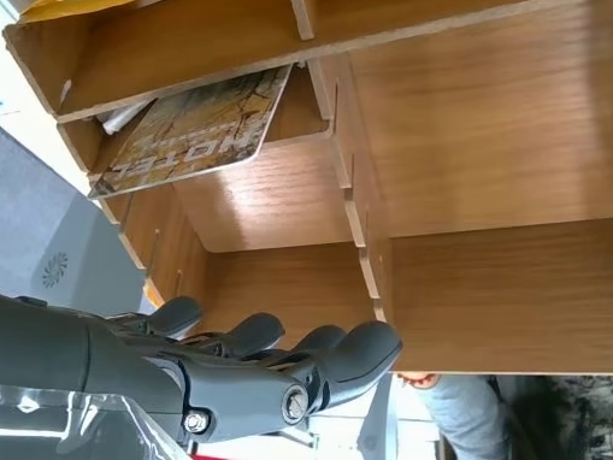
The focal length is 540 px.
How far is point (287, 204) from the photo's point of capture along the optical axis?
237mm

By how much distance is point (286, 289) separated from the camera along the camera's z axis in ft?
0.807

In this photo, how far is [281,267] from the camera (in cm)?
25.3

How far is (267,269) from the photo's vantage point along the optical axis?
0.256m

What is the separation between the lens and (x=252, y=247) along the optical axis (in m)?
0.264

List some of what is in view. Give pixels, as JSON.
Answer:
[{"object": "printed hotel key card", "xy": [194, 131]}]

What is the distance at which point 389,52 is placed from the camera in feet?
0.577

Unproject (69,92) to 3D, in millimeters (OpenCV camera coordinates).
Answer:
(-80, -47, 172)

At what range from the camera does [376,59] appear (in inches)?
7.04

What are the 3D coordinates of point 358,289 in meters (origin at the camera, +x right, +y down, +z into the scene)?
(0.021, 0.025, 0.235)

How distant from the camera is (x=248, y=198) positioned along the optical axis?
238mm
